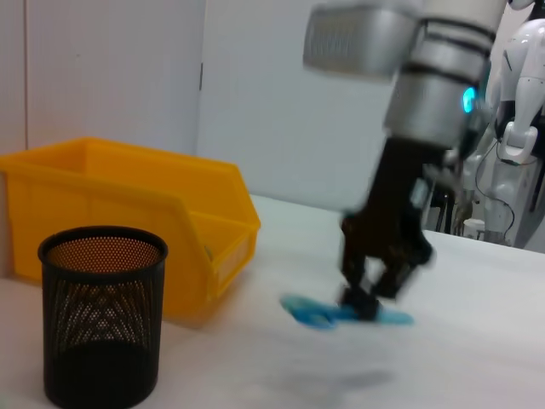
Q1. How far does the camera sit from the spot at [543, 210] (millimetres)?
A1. 1873 mm

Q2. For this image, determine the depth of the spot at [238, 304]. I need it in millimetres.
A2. 509 mm

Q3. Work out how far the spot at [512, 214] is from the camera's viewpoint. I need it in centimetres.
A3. 176 cm

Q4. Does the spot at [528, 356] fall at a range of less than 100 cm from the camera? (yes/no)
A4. yes

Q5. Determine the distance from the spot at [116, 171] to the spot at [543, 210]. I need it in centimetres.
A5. 174 cm

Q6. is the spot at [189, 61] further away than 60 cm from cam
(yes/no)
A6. yes

